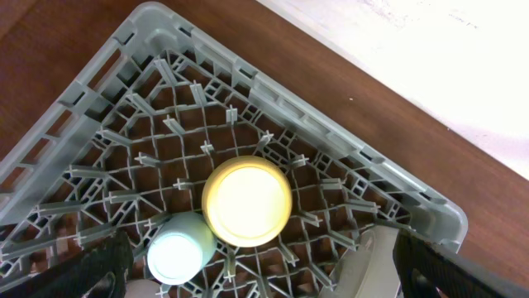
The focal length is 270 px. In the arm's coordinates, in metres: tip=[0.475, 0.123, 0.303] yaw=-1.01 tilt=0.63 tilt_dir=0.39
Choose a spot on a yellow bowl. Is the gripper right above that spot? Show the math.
Yellow bowl: at (246, 194)
Going straight down, the gripper lands at: (240, 209)
Gap right in the picture ~ 0.008 m
Gap up in the picture ~ 0.018 m
Picture right, in the arm's axes = (cos(yaw), sin(yaw)) = (cos(-1.01), sin(-1.01)) = (0.532, -0.847)
Picture up, in the arm's axes = (-sin(yaw), cos(yaw)) = (0.847, 0.532)
Move = gap right * picture right + gap up * picture up = 0.008 * (0.532, -0.847) + 0.018 * (0.847, 0.532) = (0.020, 0.003) m
Goal = tip + move = (0.475, 0.123) + (0.020, 0.003) = (0.495, 0.126) m
Length of the move = sqrt(0.020**2 + 0.003**2) = 0.02022 m
Lined up (within 0.02 m)? 0.02022 >= 0.02, so no
